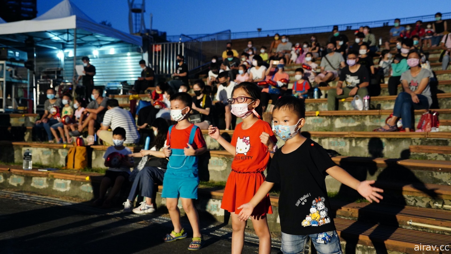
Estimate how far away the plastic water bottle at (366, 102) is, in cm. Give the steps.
Opposite edges: (366, 95), (365, 110)
Physical span ≈ 32.3 cm
Apparent span = √((366 − 365)² + (110 − 95)²) = 15 px
Focal length ≈ 410 px
Distance from the camera = focal length × physical span ÷ apparent span = 410 × 32.3 ÷ 15 = 882.9 cm
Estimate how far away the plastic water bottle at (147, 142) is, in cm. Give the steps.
Opposite edges: (148, 136), (146, 150)
Physical span ≈ 25.3 cm
Apparent span = √((148 − 146)² + (150 − 136)²) = 14 px
Distance from the camera = focal length × physical span ÷ apparent span = 410 × 25.3 ÷ 14 = 740.9 cm
